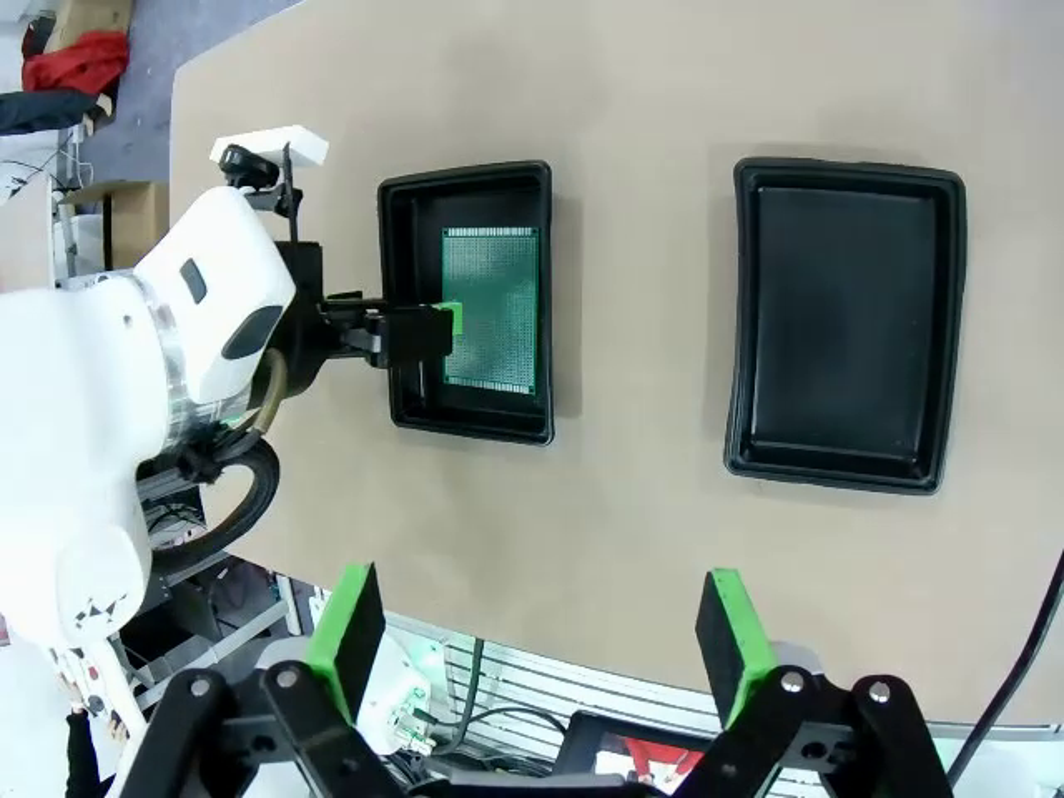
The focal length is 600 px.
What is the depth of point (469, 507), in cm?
48.3
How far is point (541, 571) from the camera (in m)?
0.47
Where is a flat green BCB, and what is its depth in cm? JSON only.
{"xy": [494, 306], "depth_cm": 42.9}
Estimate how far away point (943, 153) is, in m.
0.28
